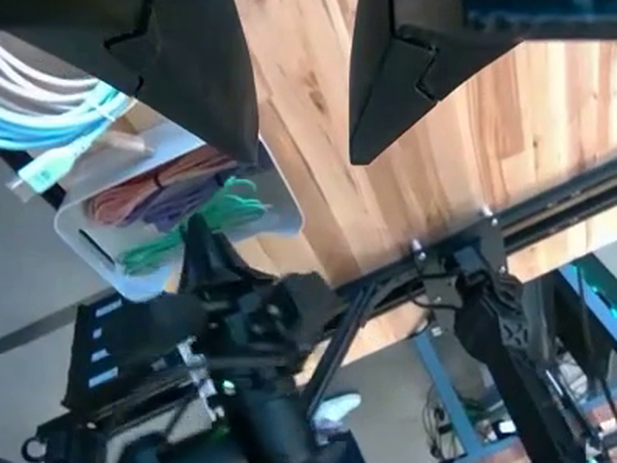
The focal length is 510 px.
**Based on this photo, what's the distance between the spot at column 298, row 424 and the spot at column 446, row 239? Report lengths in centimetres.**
40.4 centimeters

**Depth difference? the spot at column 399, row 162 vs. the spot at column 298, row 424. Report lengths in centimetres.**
23.0 centimeters

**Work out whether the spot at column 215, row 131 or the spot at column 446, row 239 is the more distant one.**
the spot at column 446, row 239

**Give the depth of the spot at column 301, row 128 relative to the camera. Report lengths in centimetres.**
53.2 centimeters

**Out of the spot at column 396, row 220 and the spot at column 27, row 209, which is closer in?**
the spot at column 396, row 220

